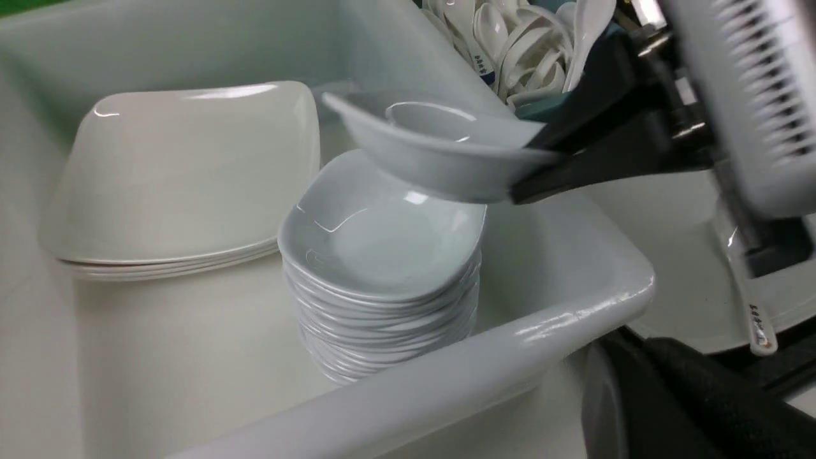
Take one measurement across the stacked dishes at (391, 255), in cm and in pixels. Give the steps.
Real size ≈ 12.5 cm
Edge pixels: (288, 282), (482, 233)
Apparent size = √((482 − 288)² + (282 − 233)²) = 200 px
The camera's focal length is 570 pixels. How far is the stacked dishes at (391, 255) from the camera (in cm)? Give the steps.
Distance from the camera = focal length × real size / apparent size = 570 × 12.5 / 200 = 35.6 cm
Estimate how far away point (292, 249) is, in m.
0.35
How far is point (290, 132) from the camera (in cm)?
60.2
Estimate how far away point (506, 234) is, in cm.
46.3
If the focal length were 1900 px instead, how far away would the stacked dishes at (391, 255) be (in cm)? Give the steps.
Distance from the camera = focal length × real size / apparent size = 1900 × 12.5 / 200 = 118.8 cm
